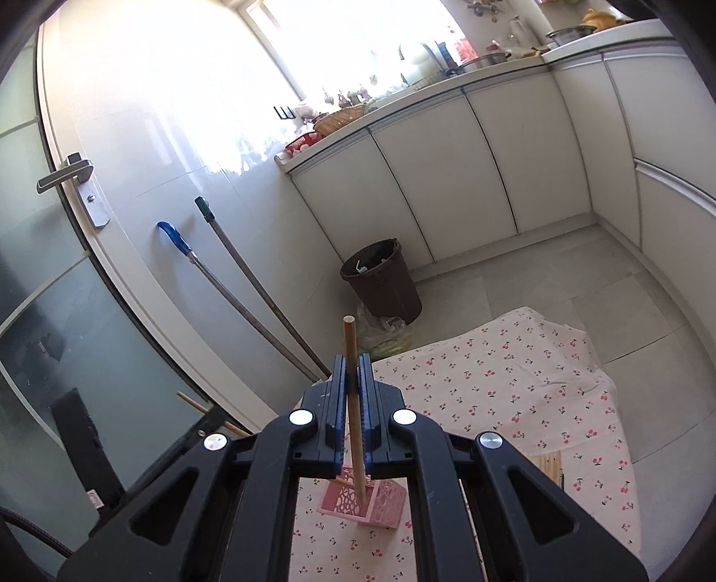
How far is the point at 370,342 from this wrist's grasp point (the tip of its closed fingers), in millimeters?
967

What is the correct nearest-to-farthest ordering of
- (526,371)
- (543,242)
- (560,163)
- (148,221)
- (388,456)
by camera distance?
(388,456) < (526,371) < (148,221) < (560,163) < (543,242)

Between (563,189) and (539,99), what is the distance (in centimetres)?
38.7

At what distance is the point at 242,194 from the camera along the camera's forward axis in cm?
84.7

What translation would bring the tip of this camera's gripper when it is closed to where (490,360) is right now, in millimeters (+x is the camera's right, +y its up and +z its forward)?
(247, -80, 315)

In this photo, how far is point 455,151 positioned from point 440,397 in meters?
0.889

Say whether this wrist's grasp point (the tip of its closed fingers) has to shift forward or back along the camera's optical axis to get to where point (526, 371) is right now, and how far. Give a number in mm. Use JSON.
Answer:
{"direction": "forward", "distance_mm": 249}

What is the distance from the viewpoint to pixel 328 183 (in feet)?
3.618

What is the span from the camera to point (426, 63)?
3.260 ft

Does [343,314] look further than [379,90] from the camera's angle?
No

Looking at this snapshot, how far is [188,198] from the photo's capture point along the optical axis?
0.640m

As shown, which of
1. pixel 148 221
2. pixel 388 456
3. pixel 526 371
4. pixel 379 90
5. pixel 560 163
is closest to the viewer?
pixel 388 456

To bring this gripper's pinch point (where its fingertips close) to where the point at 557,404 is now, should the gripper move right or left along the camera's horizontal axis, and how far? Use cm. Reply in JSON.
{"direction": "right", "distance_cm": 30.3}

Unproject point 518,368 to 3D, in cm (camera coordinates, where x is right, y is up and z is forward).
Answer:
(27.9, -12.3, 39.4)

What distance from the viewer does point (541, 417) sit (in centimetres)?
30.5

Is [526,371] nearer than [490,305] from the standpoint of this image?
Yes

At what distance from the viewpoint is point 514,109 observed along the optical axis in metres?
0.724

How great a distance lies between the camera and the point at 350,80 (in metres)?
1.288

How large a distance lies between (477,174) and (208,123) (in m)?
1.032

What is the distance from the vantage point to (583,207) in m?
0.843

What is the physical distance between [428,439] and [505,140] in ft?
3.681

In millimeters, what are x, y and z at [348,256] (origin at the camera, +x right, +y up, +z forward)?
(-23, 185, 1291)

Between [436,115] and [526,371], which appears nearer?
[526,371]

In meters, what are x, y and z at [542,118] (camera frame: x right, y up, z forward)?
(0.721, 0.677, 0.700)

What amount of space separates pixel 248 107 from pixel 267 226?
25.16 inches

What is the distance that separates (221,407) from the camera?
0.463 m

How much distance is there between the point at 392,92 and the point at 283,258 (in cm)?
118.0
